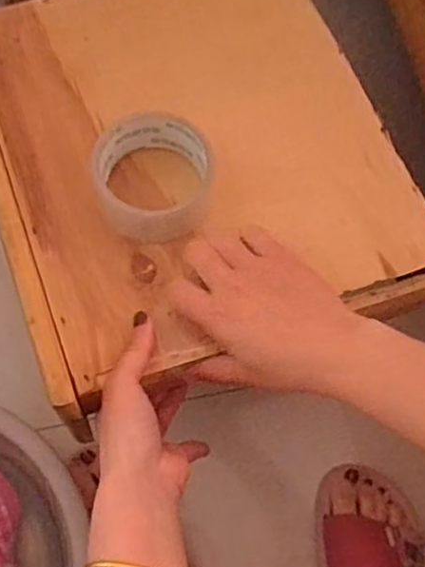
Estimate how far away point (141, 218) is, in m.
0.467
